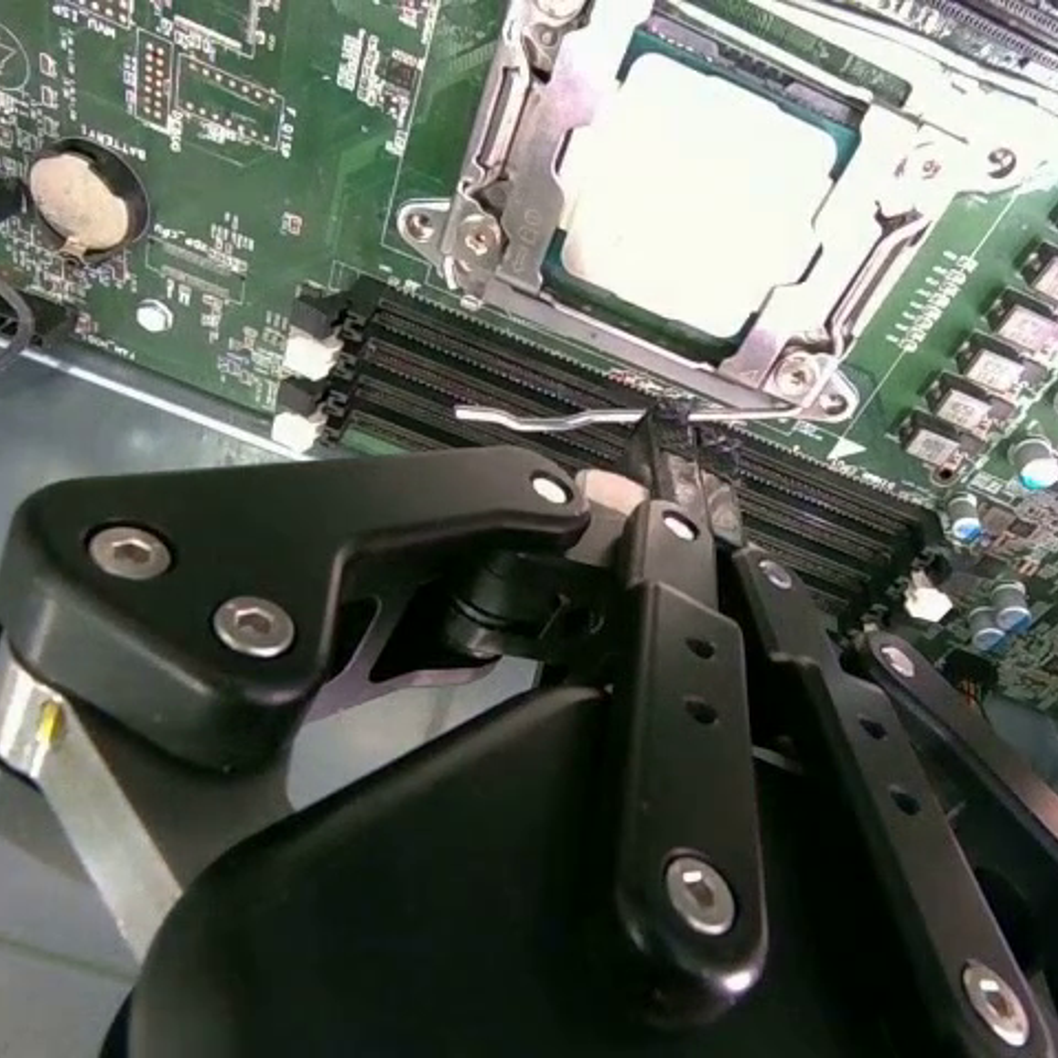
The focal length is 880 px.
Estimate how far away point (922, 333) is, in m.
0.177
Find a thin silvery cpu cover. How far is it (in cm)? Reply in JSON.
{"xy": [895, 175], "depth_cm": 15.3}
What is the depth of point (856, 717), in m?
0.093
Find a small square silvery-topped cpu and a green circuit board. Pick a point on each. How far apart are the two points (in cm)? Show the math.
Small square silvery-topped cpu: at (708, 188), depth ≈ 15.6 cm
Green circuit board: at (192, 135), depth ≈ 17.0 cm
Gap across the image ≈ 10.1 cm
Depth gap = 17.0 - 15.6 = 1.4 cm
Total distance = √(gap across the image² + depth gap²) = √(10.1² + 1.4²) = 10.2 cm
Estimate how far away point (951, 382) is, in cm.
17.9
